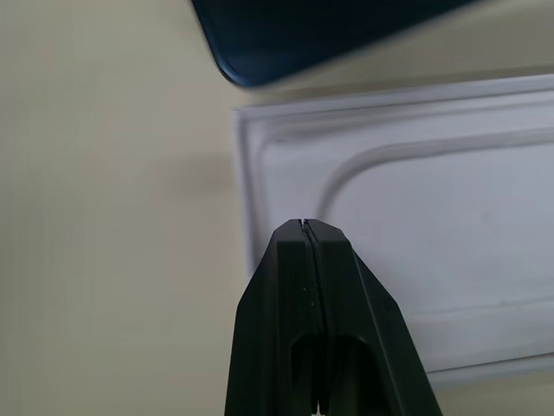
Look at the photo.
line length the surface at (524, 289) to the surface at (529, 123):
6.0 cm
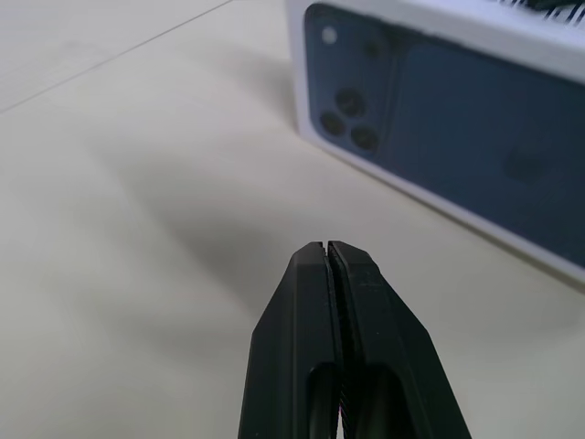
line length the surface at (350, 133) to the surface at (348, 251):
10.7 cm
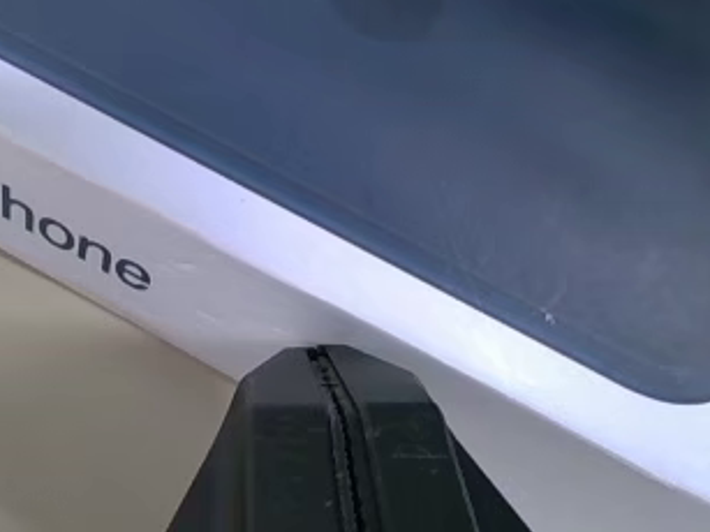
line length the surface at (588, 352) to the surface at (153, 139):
5.0 cm
